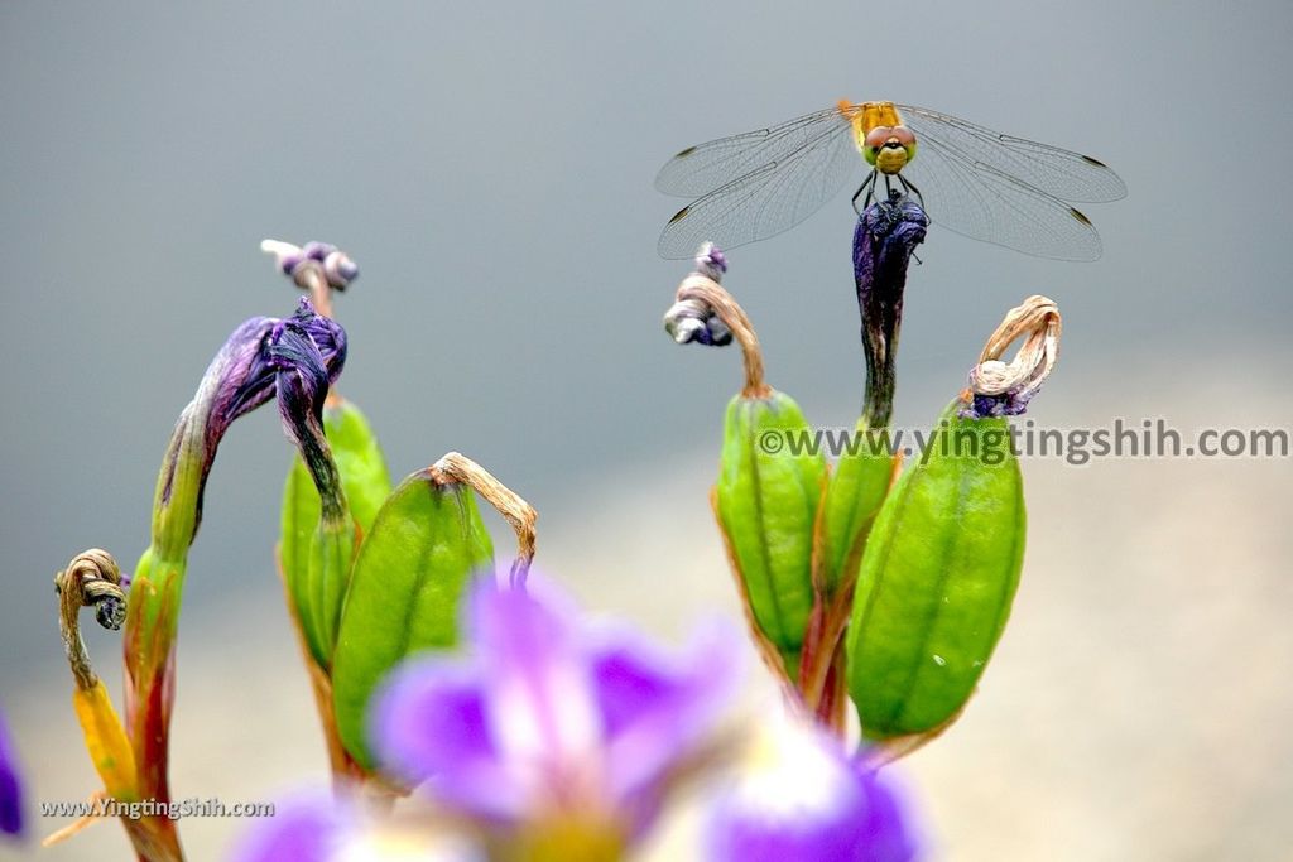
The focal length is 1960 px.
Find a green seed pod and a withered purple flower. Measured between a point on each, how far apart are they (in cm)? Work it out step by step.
Green seed pod: pixel (937, 581), depth ≈ 25.6 cm
Withered purple flower: pixel (239, 394), depth ≈ 25.2 cm
Difference in the image plane ≈ 9.3 cm
Depth difference = 25.6 − 25.2 = 0.4 cm
Straight-line distance = √(difference in the image plane² + depth difference²) = √(9.3² + 0.4²) = 9.3 cm
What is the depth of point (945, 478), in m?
0.255
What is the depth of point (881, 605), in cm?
25.6
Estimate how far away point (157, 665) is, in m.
0.250
